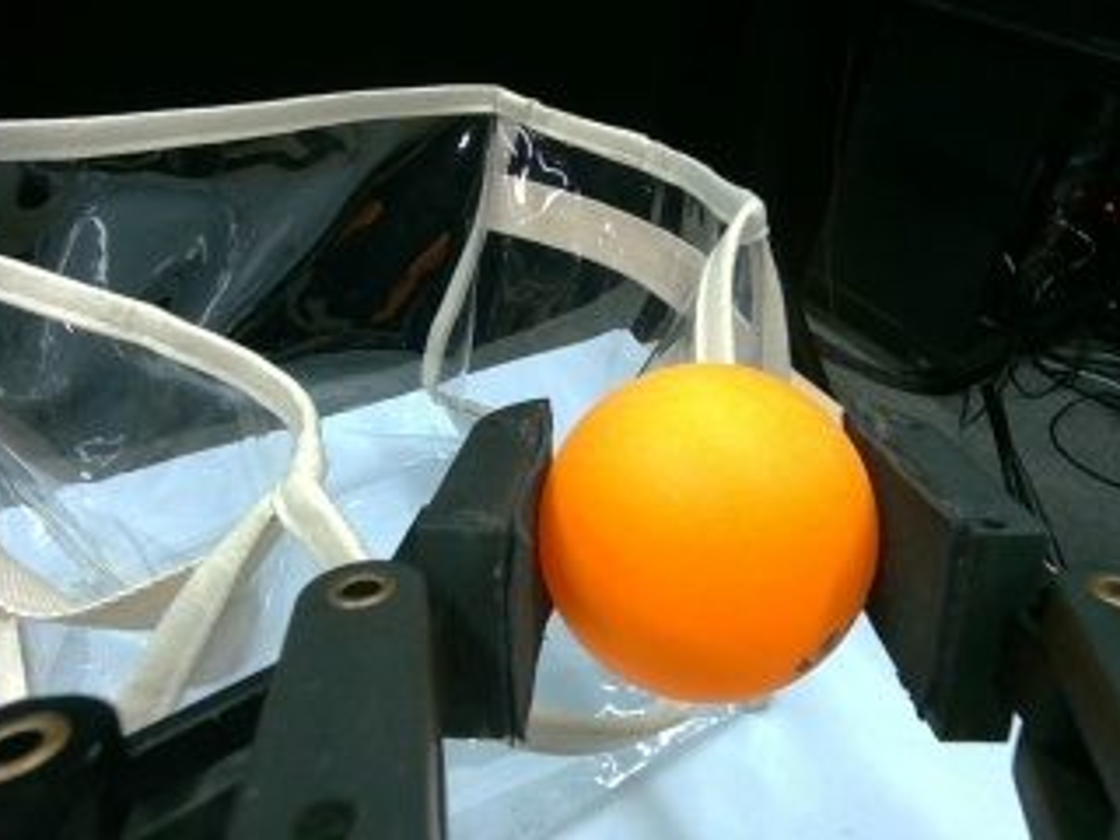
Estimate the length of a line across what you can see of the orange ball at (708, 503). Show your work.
Physical size ≈ 3.9 cm
Opposite edges: (708, 365), (708, 701)
Size in pixels = 701 - 365 = 336 px
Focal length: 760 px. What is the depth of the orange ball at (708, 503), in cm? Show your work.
Depth = focal length · physical size / size in pixels = 760 · 3.9 / 336 = 8.8 cm
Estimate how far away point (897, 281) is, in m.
1.530
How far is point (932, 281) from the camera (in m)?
1.481
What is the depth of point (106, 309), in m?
0.181
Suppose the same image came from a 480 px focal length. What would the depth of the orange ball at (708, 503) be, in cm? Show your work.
Depth = focal length · physical size / size in pixels = 480 · 3.9 / 336 = 5.6 cm
